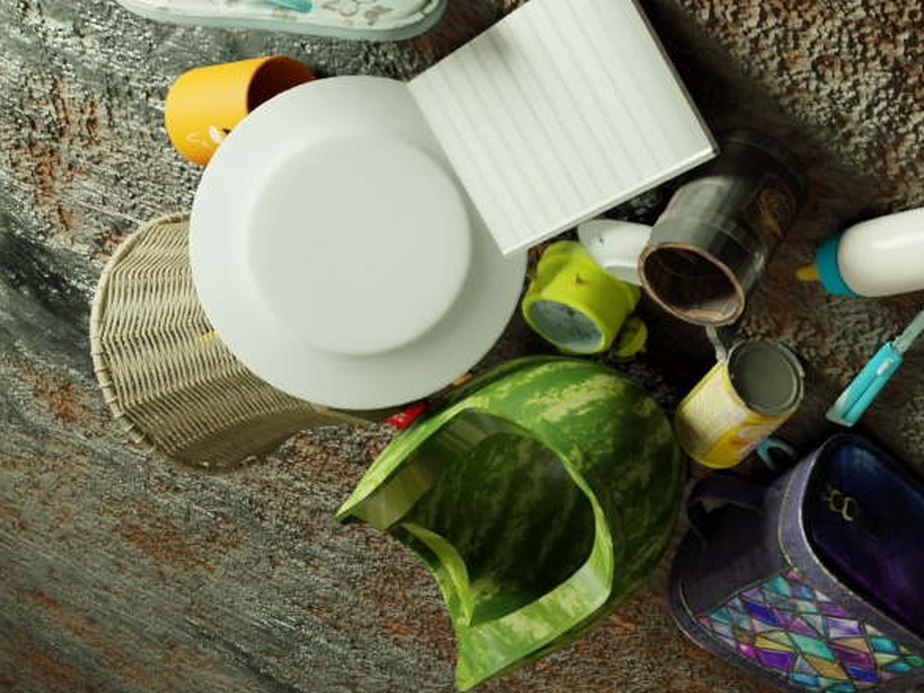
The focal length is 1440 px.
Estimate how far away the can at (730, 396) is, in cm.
110.4
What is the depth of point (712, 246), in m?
0.907
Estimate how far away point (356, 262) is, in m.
1.033
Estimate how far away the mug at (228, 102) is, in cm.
111.7
